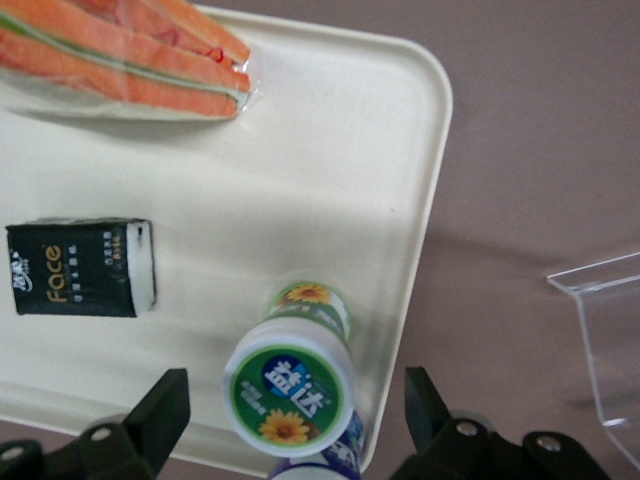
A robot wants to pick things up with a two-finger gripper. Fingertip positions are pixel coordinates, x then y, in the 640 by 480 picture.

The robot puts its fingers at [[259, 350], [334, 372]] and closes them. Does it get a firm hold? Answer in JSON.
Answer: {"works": false, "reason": "too_narrow"}

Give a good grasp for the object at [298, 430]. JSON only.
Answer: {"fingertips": [[219, 338], [375, 384]]}

